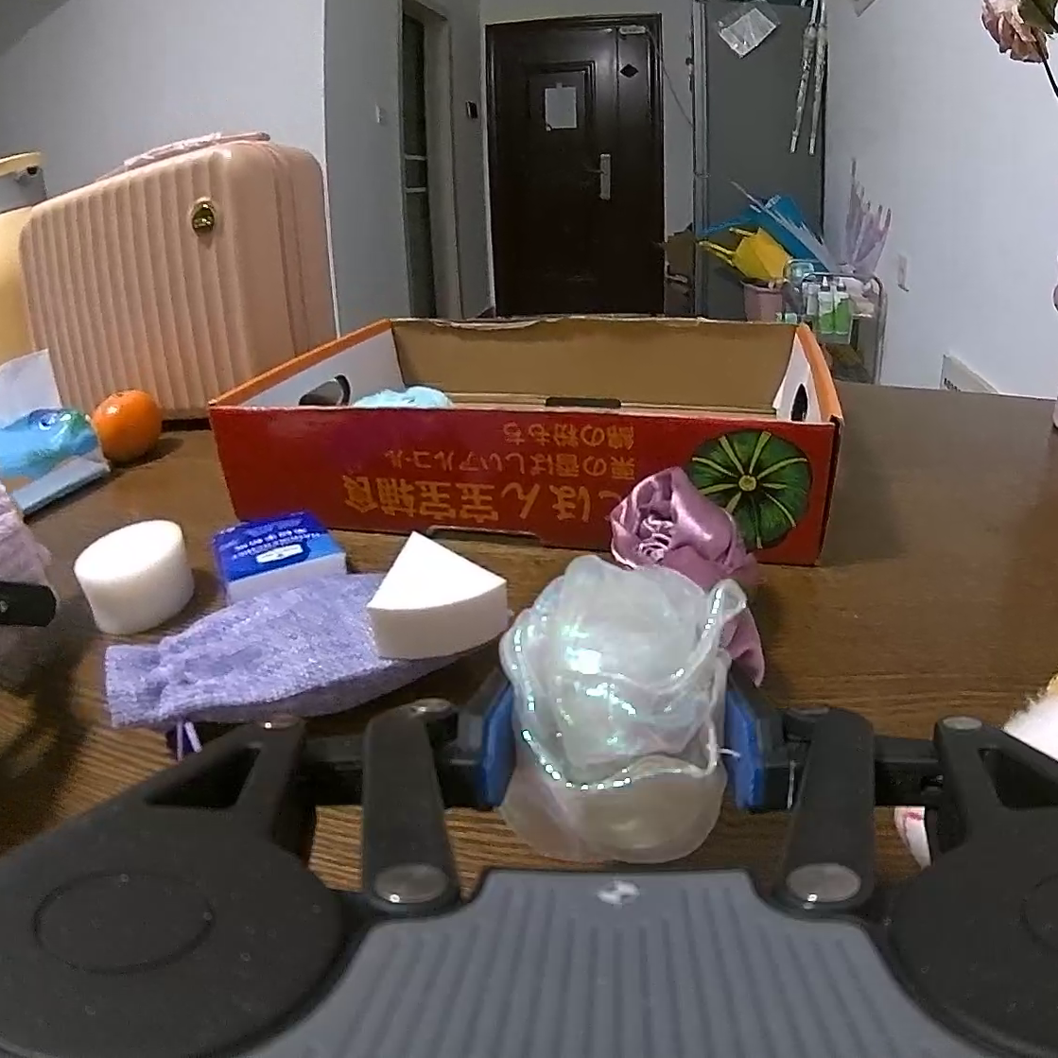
The purple satin scrunchie near (x=667, y=522) is fixed in place; which horizontal direction should the white wedge sponge near (x=437, y=603) be shifted to reach it?
right
For the red cardboard box near (x=737, y=432) to end up at the white wedge sponge near (x=437, y=603), does it shift right or left?
left
Is the white wedge sponge near (x=437, y=603) too wide for the fingers, given they open to 2 centimetres?
yes
Regarding the picture, is the white wedge sponge near (x=437, y=603) down or up from the red cardboard box near (x=737, y=432)?
down
